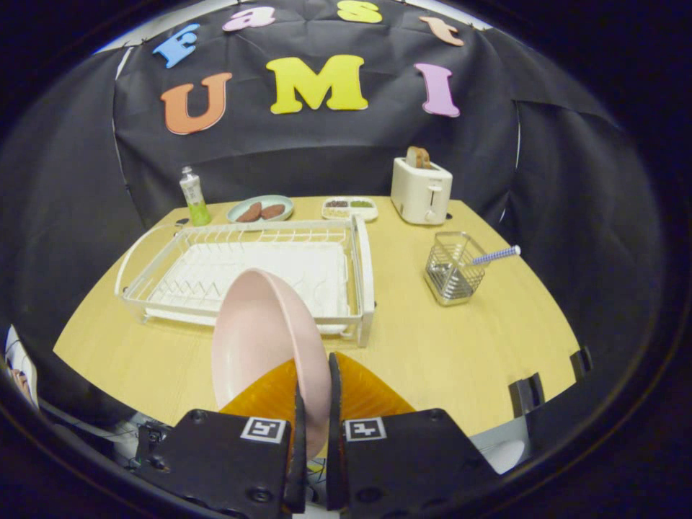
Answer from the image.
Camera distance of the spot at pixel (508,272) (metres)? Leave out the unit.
0.44
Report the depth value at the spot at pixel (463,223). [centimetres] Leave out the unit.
63
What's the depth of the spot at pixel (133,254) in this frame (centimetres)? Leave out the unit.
47
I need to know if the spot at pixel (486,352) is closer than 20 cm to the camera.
No.
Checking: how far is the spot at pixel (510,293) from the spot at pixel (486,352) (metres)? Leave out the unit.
0.19
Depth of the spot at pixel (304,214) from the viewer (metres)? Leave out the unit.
0.68
